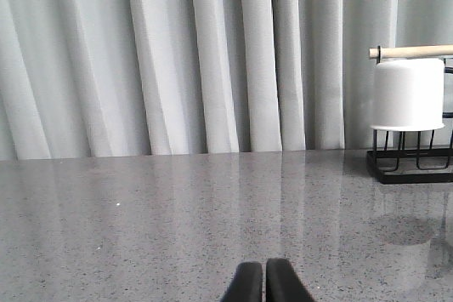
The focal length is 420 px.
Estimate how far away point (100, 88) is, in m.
0.741
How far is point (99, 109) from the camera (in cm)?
74.8
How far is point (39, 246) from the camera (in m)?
0.443
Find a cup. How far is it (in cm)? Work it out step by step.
Location: (408, 85)
Opposite edges: (421, 59), (421, 130)
Size in the image = 130 - 59 = 71 px
Physical size: about 8.7 cm
Distance from the camera = focal length * physical size / size in the image = 420 * 8.7 / 71 = 51.5 cm
